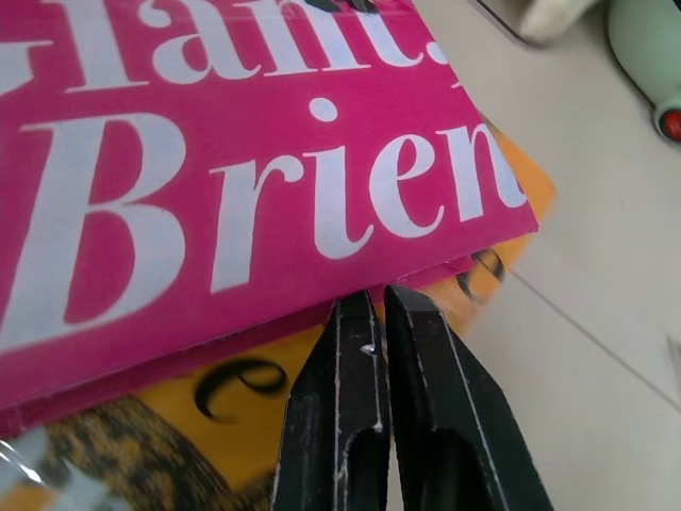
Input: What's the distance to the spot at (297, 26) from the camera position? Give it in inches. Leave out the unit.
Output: 4.6
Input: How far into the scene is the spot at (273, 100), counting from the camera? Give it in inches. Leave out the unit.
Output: 4.2
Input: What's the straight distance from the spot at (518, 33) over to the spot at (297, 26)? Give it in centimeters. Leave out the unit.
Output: 15.5
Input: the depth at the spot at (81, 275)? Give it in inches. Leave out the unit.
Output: 3.1
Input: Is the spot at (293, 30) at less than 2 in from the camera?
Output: no
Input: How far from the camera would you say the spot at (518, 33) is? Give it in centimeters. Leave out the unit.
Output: 21.7
